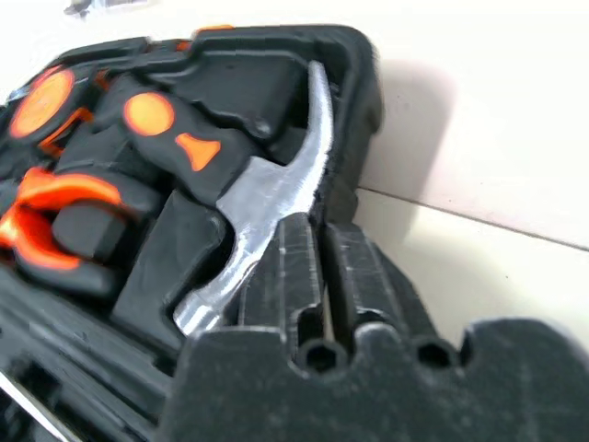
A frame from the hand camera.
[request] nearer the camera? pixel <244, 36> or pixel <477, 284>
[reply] pixel <477, 284>
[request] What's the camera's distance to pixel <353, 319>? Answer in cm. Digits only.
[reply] 6.2
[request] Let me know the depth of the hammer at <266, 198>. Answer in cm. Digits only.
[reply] 11.6
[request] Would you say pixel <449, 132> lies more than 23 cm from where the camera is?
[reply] No
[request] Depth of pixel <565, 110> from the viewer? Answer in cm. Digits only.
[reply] 12.7
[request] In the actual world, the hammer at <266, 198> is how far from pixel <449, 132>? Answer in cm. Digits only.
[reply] 7.7
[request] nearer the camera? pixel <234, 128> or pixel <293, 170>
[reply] pixel <293, 170>
